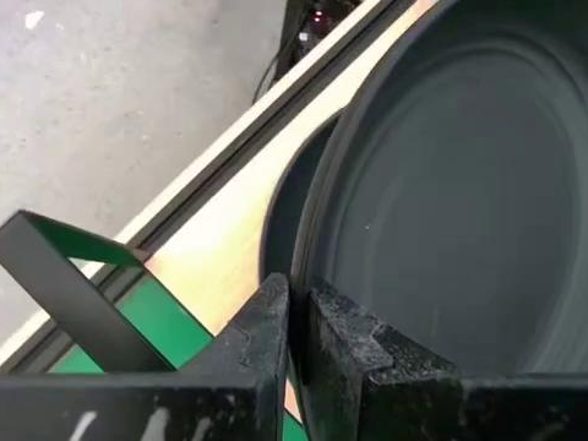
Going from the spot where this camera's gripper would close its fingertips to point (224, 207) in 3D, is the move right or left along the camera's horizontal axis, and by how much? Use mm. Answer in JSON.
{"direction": "left", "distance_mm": 44}

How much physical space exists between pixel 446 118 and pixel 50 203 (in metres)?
1.060

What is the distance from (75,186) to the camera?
0.970 meters

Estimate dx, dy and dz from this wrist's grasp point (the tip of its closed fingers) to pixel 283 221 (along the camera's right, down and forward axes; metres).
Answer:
(-0.008, -0.020, 0.120)

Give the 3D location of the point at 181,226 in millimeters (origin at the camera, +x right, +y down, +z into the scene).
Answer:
(-69, 3, 240)

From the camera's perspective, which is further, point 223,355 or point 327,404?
point 327,404

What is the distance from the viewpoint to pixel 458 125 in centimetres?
13.8

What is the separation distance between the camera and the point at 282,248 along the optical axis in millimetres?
228

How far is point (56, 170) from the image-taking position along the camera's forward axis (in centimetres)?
97.0

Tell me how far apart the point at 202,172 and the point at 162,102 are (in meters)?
0.874

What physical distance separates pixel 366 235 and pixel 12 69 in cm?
122.6

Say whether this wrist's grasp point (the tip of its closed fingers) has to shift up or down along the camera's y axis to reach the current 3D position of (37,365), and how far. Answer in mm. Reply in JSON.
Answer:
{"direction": "down", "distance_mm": 64}

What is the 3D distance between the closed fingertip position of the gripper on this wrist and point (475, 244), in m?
0.079

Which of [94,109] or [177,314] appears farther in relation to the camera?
[94,109]

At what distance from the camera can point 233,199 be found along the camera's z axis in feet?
0.791

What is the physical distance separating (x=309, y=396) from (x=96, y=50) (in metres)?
1.180

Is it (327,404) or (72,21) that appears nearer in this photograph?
(327,404)

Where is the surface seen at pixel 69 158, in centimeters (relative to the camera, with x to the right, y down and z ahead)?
(-58.0, -16.0, 97.8)

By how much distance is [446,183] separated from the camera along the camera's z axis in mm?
141

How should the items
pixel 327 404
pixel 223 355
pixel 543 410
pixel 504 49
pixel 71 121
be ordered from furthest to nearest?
pixel 71 121, pixel 504 49, pixel 327 404, pixel 223 355, pixel 543 410

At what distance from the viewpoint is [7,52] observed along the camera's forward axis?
0.997m

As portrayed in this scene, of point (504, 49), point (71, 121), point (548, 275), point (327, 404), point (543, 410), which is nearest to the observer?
point (543, 410)

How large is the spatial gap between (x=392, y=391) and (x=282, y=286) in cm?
4.4

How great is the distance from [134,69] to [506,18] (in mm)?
1076

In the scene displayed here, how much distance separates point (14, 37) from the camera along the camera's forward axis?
1003 mm

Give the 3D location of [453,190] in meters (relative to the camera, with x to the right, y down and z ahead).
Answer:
(0.055, -0.010, 0.143)

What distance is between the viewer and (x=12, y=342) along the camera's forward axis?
225mm
